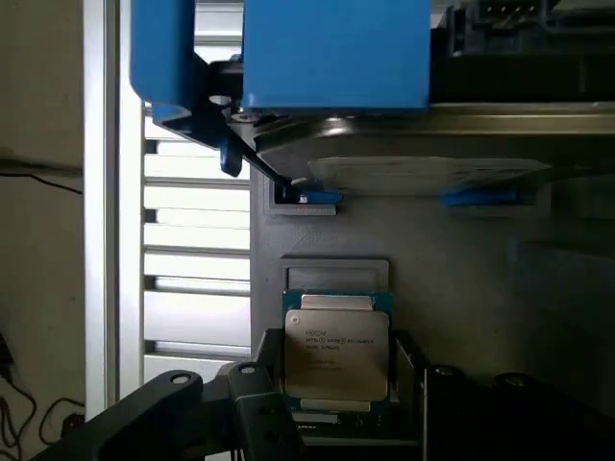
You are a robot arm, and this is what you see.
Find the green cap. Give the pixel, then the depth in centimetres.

I don't see the green cap anywhere in the frame.

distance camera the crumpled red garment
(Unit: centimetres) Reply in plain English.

I don't see the crumpled red garment anywhere in the frame.

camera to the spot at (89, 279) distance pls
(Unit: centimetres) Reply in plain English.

It's about 22.1 cm away.

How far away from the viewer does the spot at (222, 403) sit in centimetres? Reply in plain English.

Its depth is about 9.6 cm.

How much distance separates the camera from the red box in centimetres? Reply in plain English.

No red box in view, so I can't say.

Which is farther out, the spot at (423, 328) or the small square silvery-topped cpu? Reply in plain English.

The spot at (423, 328) is more distant.

